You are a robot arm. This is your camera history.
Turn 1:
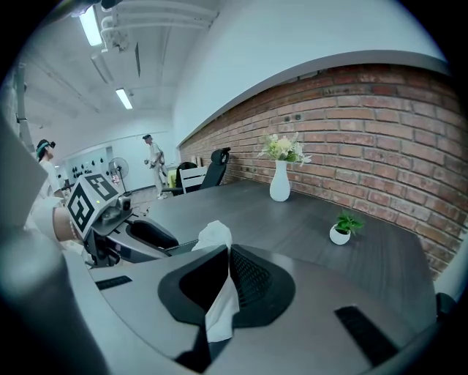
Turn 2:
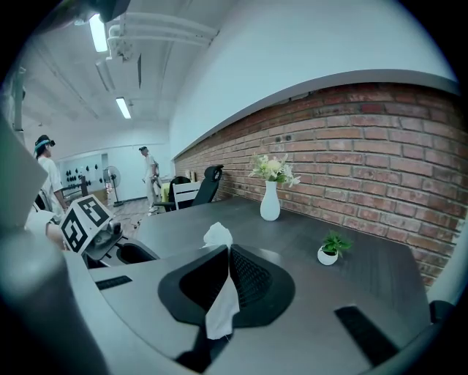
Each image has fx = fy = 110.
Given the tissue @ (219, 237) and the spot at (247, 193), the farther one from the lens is the spot at (247, 193).
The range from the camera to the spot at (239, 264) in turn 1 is 8.8cm.
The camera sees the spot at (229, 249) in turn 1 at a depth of 10.5cm.
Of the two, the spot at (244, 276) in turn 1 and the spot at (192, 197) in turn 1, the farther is the spot at (192, 197) in turn 1.
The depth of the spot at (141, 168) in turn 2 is 321.5cm.
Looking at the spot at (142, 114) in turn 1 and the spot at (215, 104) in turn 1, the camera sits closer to the spot at (215, 104) in turn 1.
